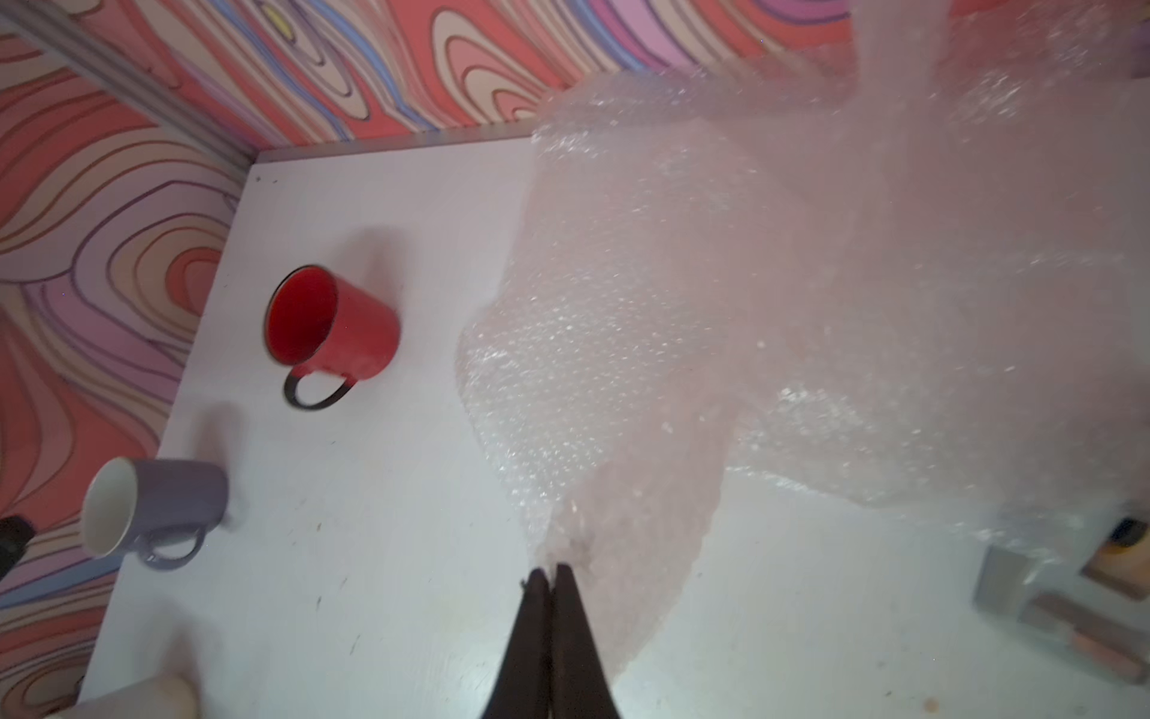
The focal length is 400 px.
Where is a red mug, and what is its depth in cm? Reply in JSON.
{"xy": [353, 348], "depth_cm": 38.0}
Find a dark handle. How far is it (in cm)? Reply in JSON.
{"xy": [293, 380], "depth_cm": 39.3}
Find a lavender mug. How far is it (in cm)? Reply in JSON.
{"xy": [153, 503], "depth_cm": 39.0}
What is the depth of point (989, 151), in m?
0.289
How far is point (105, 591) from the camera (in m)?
0.501
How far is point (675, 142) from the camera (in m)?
0.362
